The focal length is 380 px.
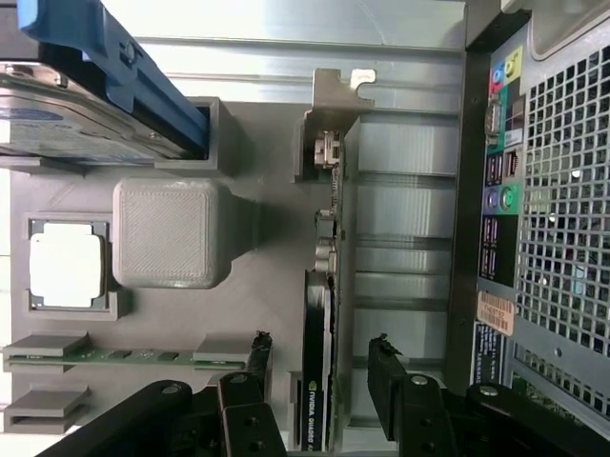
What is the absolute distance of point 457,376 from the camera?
229 mm

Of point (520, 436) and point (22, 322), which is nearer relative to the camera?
point (520, 436)

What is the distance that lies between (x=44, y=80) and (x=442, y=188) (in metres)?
0.213

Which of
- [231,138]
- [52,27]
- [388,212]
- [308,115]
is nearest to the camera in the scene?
[52,27]

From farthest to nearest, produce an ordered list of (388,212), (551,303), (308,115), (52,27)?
(388,212)
(551,303)
(308,115)
(52,27)

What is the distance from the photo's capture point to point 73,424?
0.742 feet

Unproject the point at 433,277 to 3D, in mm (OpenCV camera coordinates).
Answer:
(83, 29, 242)

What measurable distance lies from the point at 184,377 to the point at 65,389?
0.258ft

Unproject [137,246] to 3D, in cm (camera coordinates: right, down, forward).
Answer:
(-4.2, 0.3, 9.5)

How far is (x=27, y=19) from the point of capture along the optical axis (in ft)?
0.242

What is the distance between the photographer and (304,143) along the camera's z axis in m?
0.189

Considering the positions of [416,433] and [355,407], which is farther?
[355,407]

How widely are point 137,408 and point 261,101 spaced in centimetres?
19.7

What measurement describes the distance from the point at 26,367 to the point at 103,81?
194 mm

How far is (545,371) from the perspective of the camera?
0.189m

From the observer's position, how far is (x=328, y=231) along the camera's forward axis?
0.164 m

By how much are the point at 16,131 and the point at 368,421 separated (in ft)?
0.810

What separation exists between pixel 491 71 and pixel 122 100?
202mm

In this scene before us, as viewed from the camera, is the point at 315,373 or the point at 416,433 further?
the point at 315,373

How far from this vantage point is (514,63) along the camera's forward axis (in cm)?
19.4

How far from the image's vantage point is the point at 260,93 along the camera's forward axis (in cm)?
23.8

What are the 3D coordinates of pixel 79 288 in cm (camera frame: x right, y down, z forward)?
(-13.3, 3.3, 22.1)

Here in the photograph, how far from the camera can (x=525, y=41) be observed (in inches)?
7.33
